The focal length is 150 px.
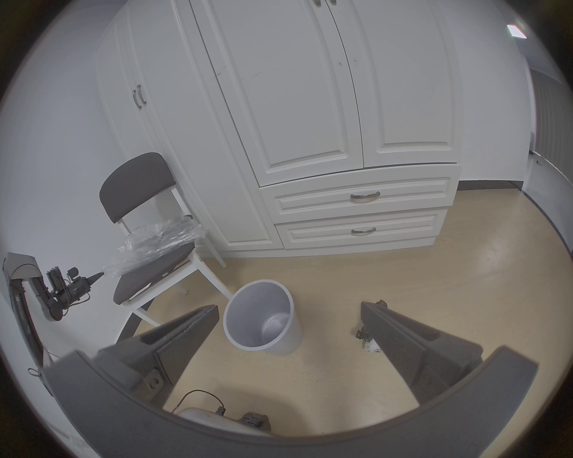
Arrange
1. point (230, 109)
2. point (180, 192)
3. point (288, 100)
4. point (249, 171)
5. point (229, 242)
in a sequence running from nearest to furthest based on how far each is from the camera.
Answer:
point (288, 100)
point (230, 109)
point (249, 171)
point (180, 192)
point (229, 242)

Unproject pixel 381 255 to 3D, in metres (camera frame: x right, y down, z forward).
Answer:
(0.482, 0.133, 0.700)

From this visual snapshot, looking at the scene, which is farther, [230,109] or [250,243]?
[250,243]

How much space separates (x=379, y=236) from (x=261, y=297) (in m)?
0.576

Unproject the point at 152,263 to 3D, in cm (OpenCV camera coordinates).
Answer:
(-42.7, 10.8, 39.0)

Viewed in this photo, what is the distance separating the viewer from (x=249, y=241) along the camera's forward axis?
84.6cm

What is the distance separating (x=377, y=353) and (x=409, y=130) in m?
0.743

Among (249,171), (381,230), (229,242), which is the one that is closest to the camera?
(249,171)

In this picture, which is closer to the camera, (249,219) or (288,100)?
(288,100)

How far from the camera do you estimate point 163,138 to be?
511 millimetres

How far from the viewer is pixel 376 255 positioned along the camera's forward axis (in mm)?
711

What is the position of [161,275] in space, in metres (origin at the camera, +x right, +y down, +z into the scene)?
(-0.388, 0.142, 0.386)

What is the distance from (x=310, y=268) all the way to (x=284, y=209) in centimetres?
34.1

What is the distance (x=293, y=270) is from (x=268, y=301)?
0.899ft

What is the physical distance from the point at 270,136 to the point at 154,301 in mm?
1325

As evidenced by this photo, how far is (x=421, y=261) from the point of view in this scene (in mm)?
588

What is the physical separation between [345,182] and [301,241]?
0.363 metres

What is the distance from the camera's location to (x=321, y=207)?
60.2cm

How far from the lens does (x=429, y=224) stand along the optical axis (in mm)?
543

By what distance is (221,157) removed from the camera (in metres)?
0.545

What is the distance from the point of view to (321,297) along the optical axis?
636 millimetres

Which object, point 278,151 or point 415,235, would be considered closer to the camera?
point 278,151

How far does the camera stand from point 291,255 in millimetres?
866
